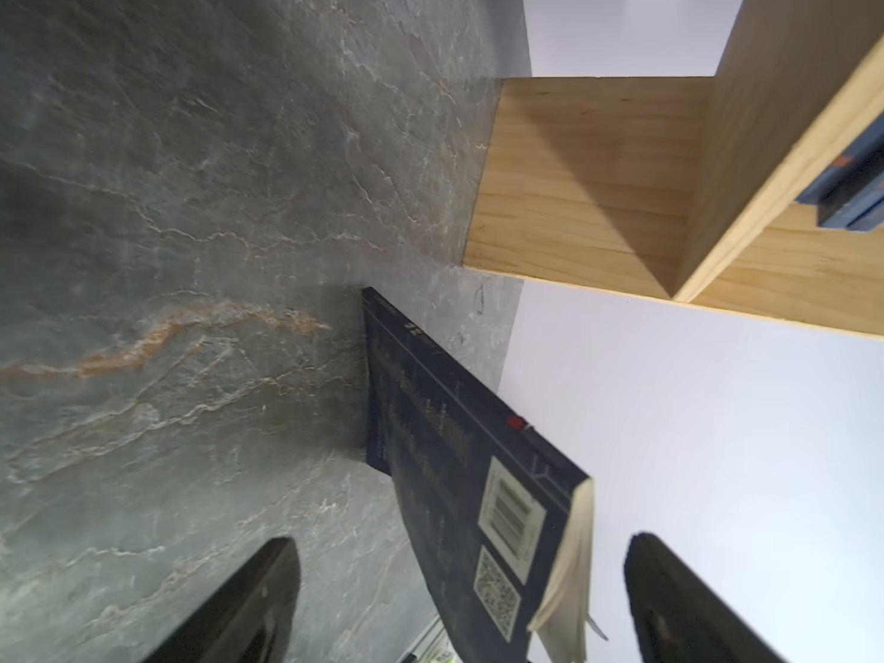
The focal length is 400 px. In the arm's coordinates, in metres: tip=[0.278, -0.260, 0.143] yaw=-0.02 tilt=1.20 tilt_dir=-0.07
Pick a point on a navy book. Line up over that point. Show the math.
Navy book: at (496, 499)
Spot straight below the gripper: (93, 424)
Error right in the picture ~ 0.053 m
Error up in the picture ~ -0.039 m
Picture right, in the arm's axes = (cos(yaw), sin(yaw)) = (cos(-0.02), sin(-0.02)) = (1.000, -0.020)
Picture up, in the arm's axes = (-sin(yaw), cos(yaw)) = (0.020, 1.000)
Move = error right * picture right + error up * picture up = 0.053 * (1.000, -0.020) + (-0.039) * (0.020, 1.000) = (0.052, -0.040) m
New position = tip + move = (0.278, -0.260) + (0.052, -0.040) = (0.330, -0.300) m
Length of the move = sqrt(0.052**2 + (-0.040)**2) = 0.066 m
Lined up to begin with (within 0.02 m)? 0.066 >= 0.02, so no
